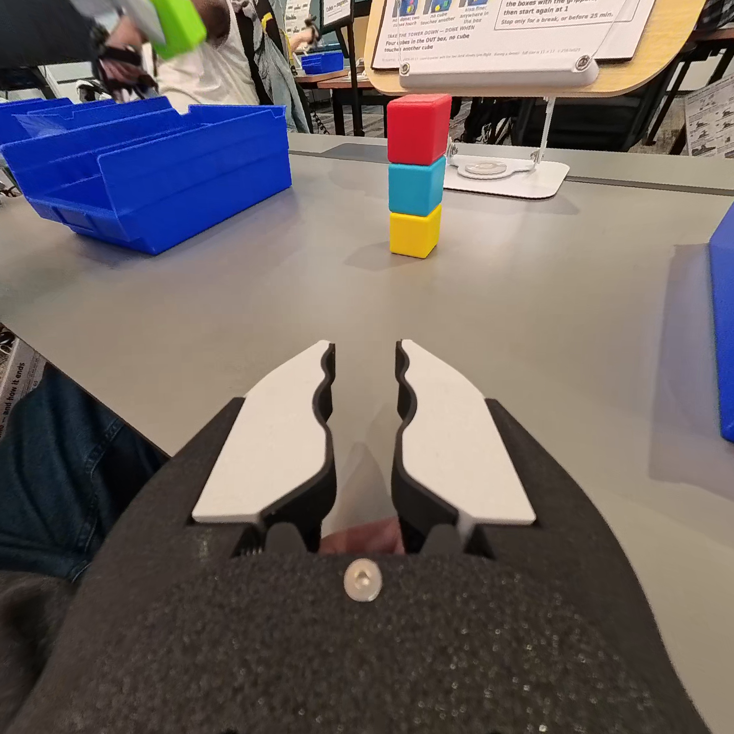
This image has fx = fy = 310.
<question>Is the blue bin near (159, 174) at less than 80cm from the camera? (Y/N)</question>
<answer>Y</answer>
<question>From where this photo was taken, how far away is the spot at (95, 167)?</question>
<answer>43.4cm</answer>
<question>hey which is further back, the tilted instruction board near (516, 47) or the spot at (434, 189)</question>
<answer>The tilted instruction board near (516, 47)</answer>
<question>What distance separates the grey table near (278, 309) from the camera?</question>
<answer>27.8cm</answer>
